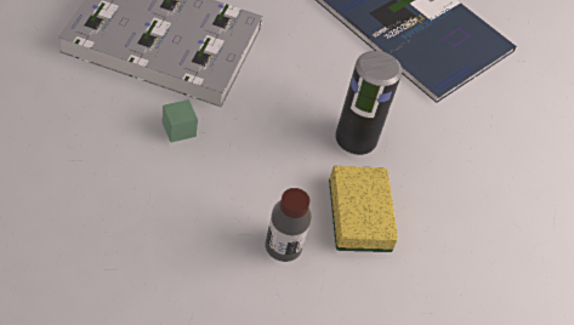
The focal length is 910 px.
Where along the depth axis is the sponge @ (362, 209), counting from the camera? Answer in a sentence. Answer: The camera is 103.5 centimetres from the sponge @ (362, 209).
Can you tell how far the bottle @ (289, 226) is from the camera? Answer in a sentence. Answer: I'd estimate 95.9 centimetres.
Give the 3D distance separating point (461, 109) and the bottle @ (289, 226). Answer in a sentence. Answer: The distance is about 34.8 centimetres.
